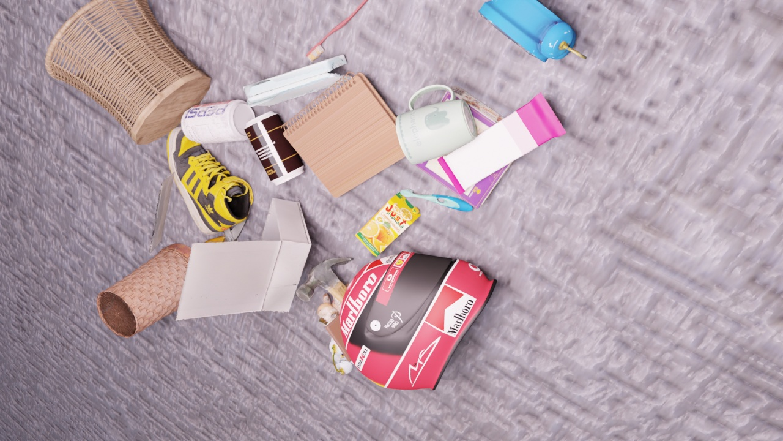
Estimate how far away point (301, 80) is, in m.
0.959
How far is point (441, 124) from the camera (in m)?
0.817
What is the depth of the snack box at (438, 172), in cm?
91.4
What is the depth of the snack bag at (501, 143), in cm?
85.8
